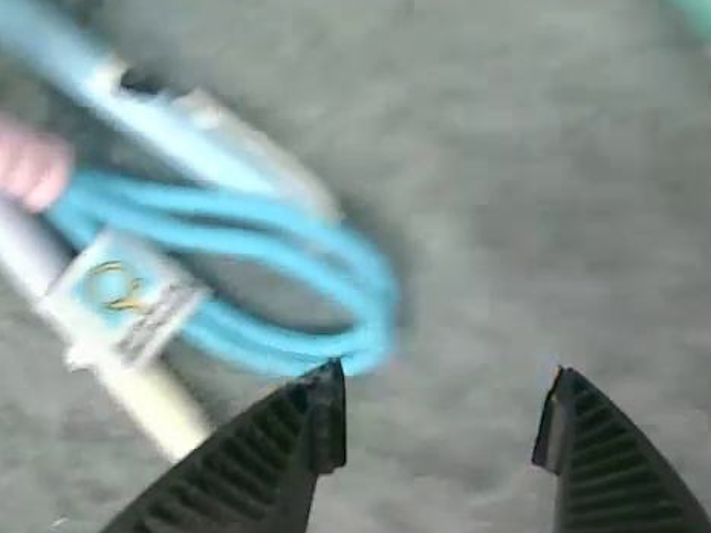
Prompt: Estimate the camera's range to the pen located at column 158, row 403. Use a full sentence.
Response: The range from the camera to the pen located at column 158, row 403 is 0.188 m.

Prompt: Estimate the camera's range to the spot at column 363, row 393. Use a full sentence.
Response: The range from the camera to the spot at column 363, row 393 is 0.192 m.

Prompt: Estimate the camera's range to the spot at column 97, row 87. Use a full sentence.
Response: The range from the camera to the spot at column 97, row 87 is 0.168 m.

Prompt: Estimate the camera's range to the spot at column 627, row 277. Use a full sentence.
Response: The range from the camera to the spot at column 627, row 277 is 0.183 m.

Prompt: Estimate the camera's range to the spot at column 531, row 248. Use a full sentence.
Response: The range from the camera to the spot at column 531, row 248 is 0.182 m.

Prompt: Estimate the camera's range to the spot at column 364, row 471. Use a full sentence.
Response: The range from the camera to the spot at column 364, row 471 is 0.197 m.

